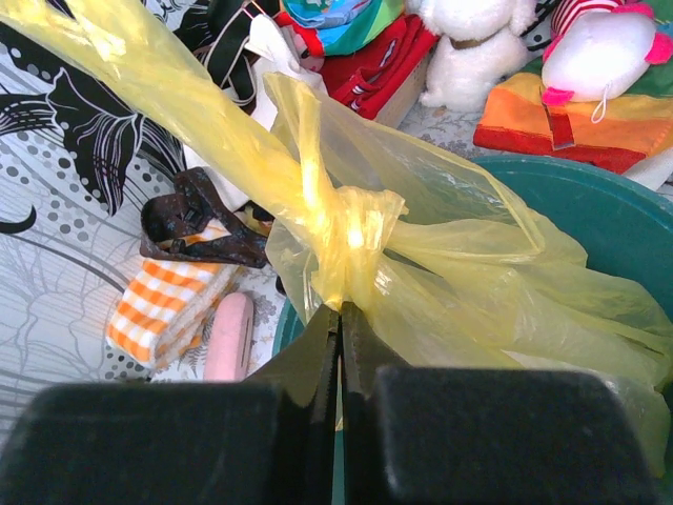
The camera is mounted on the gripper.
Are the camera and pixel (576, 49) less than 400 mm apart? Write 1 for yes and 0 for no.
0
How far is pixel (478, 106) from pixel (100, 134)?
591 mm.
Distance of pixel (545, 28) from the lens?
621 mm.
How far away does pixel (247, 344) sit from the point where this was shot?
621 mm.
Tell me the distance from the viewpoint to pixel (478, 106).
643 mm.
